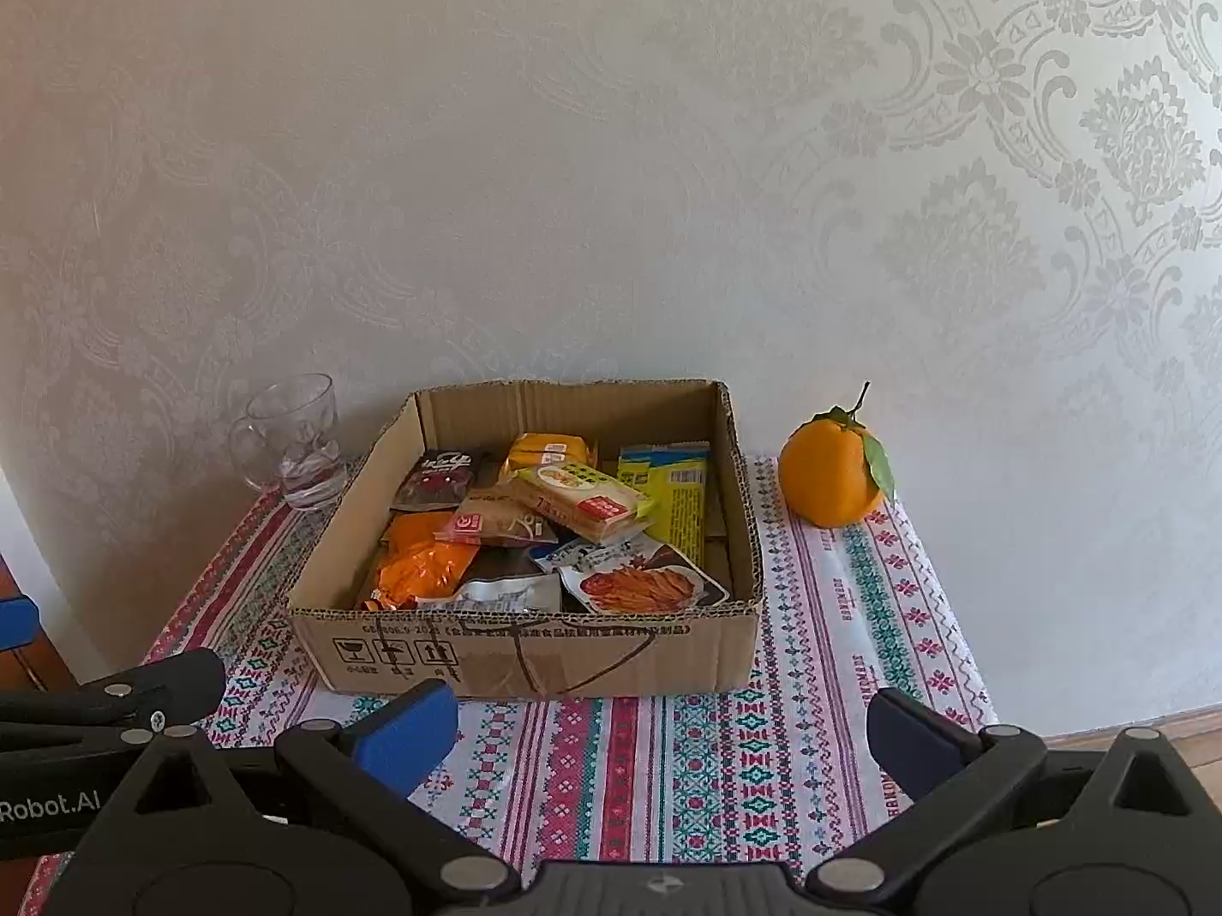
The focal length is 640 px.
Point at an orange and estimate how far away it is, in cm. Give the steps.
Location: (830, 458)
Edges: (810, 421), (855, 522)
Span in pixels = sqrt((855 - 810)^2 + (522 - 421)^2) = 111 px
True span: about 8.1 cm
Distance = focal length * true span / span in pixels = 640 * 8.1 / 111 = 46.7 cm
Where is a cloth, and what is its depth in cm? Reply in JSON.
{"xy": [763, 770], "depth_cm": 30.8}
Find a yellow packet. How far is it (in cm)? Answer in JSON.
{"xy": [668, 473], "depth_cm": 45.8}
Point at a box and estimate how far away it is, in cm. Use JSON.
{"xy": [697, 650], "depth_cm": 31.1}
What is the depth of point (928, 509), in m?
0.587
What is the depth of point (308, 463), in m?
0.473
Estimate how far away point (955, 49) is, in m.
0.336
